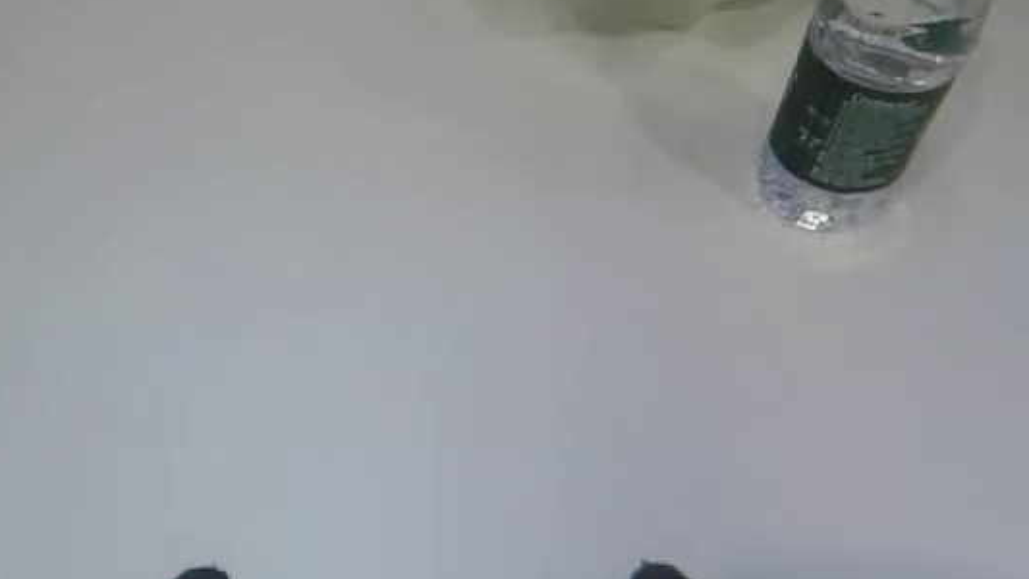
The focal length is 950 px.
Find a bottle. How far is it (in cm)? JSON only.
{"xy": [898, 20], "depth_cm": 34.5}
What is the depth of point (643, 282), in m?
0.420
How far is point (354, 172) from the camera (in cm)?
46.1
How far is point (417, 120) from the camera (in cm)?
47.8
